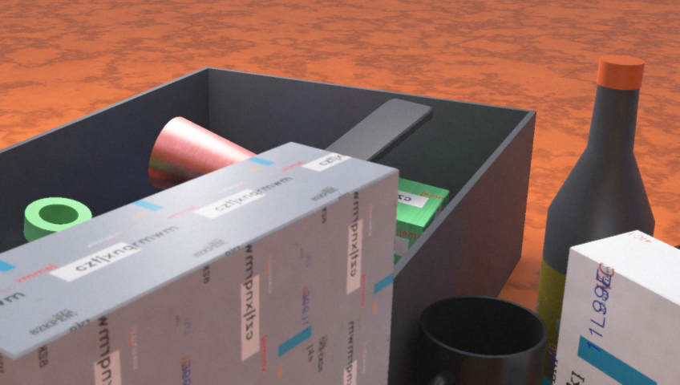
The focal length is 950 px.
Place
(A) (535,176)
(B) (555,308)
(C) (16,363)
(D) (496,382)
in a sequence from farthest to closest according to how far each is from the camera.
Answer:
(A) (535,176), (B) (555,308), (D) (496,382), (C) (16,363)

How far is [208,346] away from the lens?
0.319 m

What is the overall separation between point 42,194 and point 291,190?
58.3 centimetres

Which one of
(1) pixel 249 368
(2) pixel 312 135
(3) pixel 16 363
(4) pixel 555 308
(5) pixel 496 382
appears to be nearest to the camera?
(3) pixel 16 363

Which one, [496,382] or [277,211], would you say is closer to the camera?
[277,211]

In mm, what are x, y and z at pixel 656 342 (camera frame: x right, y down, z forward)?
(178, 84, 536)

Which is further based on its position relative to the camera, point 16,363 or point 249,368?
point 249,368

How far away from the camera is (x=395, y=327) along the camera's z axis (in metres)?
0.646

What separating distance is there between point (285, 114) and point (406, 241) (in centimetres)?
29.8

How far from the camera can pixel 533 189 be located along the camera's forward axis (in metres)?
1.271

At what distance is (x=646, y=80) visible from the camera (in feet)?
6.086

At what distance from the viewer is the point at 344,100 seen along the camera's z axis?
42.66 inches

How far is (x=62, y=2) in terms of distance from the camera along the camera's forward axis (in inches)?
96.95

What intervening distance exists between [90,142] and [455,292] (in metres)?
0.400

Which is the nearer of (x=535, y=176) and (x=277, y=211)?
(x=277, y=211)

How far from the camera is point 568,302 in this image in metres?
0.594

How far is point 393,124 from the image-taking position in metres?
0.925

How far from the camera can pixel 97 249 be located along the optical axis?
12.43 inches

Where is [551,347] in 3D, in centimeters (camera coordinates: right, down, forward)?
(15.6, 11.5, 70.6)

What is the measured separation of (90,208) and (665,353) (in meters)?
0.620

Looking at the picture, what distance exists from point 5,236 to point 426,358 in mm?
411

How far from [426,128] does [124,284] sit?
2.580 feet

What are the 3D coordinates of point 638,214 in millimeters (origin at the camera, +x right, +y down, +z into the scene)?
(208, 15, 663)
